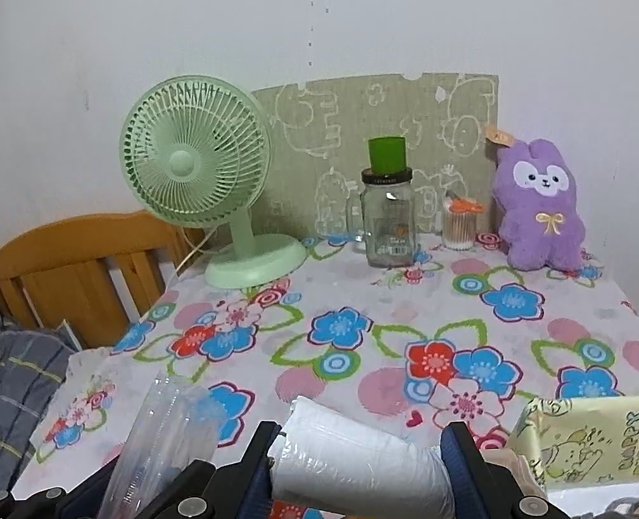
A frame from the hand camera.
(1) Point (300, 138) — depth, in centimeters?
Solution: 66.1 cm.
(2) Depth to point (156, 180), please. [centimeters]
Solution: 49.1 cm.
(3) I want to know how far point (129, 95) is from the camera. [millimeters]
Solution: 675 mm.
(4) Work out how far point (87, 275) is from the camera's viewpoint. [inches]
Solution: 33.5 in.
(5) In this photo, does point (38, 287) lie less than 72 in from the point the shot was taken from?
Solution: Yep.
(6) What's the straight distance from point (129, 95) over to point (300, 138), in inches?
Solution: 14.7 in.
